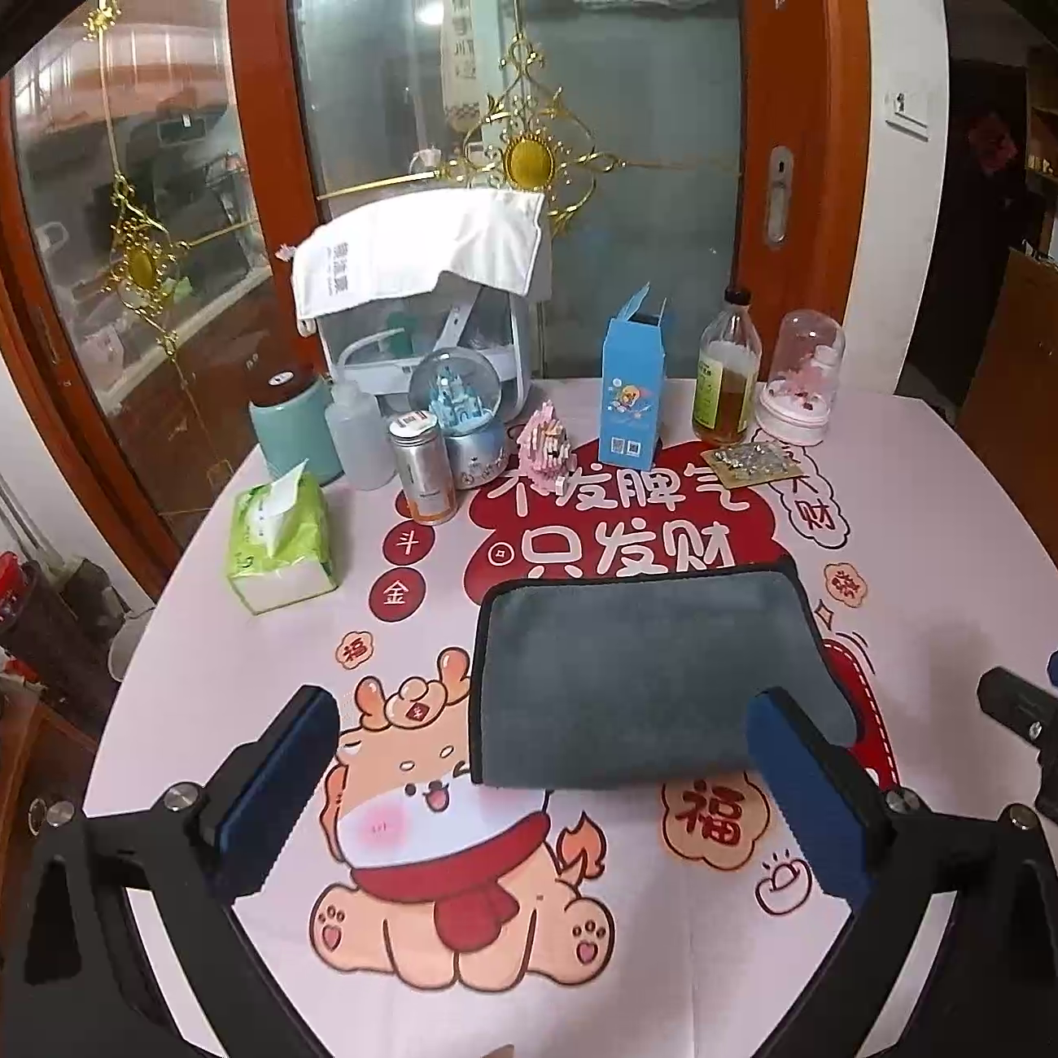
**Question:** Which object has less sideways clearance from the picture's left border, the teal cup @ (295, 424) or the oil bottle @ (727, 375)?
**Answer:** the teal cup

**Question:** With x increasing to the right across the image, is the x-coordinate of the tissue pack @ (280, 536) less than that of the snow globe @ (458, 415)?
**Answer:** yes

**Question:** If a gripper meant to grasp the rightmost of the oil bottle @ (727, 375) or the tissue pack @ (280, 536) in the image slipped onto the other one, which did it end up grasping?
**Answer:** the tissue pack

